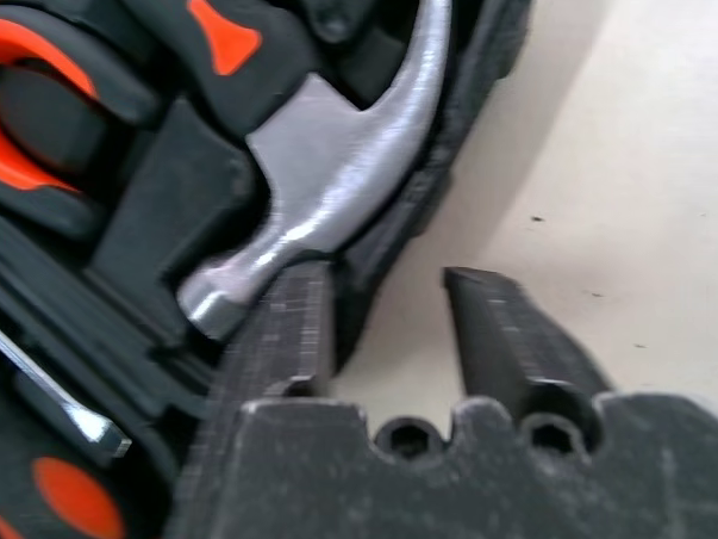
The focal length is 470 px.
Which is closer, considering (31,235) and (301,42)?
(301,42)

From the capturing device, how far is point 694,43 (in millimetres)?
114

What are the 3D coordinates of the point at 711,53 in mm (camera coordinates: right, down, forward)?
(85, -52, 113)

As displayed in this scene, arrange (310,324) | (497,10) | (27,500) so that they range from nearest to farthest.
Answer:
(310,324), (497,10), (27,500)

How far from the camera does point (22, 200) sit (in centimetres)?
13.0

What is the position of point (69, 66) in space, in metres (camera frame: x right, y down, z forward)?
(-0.078, -0.055, 0.125)

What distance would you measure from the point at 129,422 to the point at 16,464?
0.110ft

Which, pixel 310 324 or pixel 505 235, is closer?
pixel 310 324

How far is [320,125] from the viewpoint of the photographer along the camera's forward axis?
10.5cm

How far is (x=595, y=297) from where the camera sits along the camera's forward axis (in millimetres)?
117

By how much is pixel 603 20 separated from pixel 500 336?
3.79 inches

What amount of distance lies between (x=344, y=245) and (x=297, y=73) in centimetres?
4.1

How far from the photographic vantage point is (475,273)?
0.102 metres

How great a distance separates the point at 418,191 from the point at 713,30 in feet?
0.277

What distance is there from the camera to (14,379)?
0.437 feet

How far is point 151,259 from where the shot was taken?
11.9 centimetres

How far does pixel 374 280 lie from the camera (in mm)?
103

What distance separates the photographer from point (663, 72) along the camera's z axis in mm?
115

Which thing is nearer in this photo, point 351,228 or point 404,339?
point 351,228

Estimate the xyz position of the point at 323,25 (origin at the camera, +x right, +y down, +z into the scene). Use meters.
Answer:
(-0.008, -0.057, 0.108)

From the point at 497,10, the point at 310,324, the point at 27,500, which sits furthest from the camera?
the point at 27,500

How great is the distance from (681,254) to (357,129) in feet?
0.273
